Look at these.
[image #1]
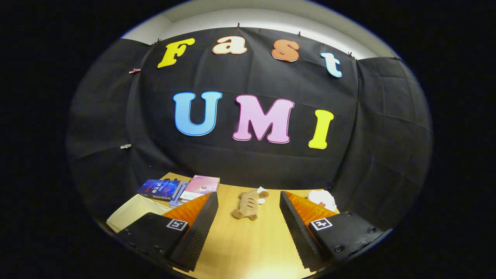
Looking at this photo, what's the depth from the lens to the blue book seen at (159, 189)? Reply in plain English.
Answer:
Depth: 0.519 metres.
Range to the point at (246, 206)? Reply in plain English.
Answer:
Roughly 0.523 metres from the viewpoint.
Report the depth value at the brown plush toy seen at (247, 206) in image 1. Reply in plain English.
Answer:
The camera is 0.526 metres from the brown plush toy seen at (247, 206) in image 1.
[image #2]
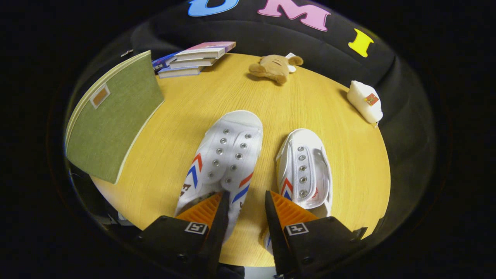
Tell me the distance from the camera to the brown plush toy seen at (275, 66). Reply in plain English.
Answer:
Looks like 0.310 metres.
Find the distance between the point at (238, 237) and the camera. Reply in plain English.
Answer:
The depth is 0.144 metres.
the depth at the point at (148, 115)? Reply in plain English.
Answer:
Around 0.223 metres.
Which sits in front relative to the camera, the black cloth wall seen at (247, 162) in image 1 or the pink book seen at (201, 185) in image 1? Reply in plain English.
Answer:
The nearer one is the pink book.
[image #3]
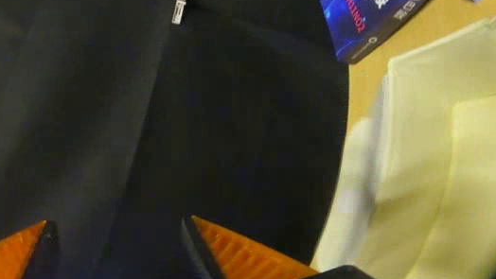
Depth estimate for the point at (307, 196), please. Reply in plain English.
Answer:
0.864 metres or so.
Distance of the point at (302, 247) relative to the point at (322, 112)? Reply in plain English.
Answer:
I get 0.435 metres.
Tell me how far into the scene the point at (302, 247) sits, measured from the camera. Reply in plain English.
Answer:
0.853 metres.
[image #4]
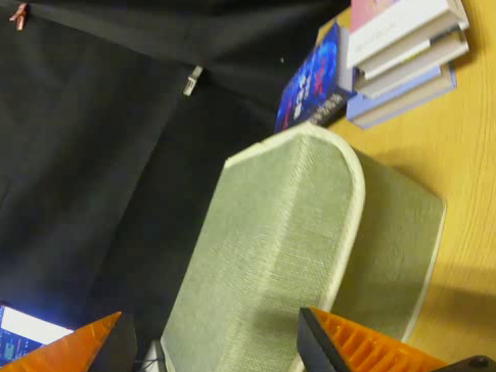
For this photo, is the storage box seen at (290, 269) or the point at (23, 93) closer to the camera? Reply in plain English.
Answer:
The storage box seen at (290, 269) is the nearer one.
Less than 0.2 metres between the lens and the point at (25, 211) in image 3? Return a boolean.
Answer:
False
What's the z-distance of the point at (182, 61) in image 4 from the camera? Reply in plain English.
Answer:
Depth: 1.015 metres.
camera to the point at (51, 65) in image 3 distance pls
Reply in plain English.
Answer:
Approximately 0.655 metres.
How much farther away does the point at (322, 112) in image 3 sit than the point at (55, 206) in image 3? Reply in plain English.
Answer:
Around 0.237 metres deeper.
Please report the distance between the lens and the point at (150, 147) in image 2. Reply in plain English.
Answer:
The camera is 0.202 metres from the point at (150, 147) in image 2.
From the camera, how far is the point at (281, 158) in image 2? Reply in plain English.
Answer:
0.184 metres or so.
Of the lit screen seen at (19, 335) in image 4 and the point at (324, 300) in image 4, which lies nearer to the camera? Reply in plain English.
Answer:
The point at (324, 300) in image 4.
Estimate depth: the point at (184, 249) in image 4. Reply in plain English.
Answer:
I'd say 1.006 metres.
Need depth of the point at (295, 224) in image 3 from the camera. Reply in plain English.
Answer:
I'd estimate 0.851 metres.
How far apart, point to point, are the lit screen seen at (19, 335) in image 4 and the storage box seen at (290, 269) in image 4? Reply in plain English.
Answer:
Close to 0.952 metres.
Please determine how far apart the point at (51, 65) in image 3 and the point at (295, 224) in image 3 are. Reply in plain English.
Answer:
They're about 0.833 metres apart.
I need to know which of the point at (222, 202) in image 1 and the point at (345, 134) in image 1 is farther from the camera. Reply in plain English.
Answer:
The point at (345, 134) in image 1 is the farther one.
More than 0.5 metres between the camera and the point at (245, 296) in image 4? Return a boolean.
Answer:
False
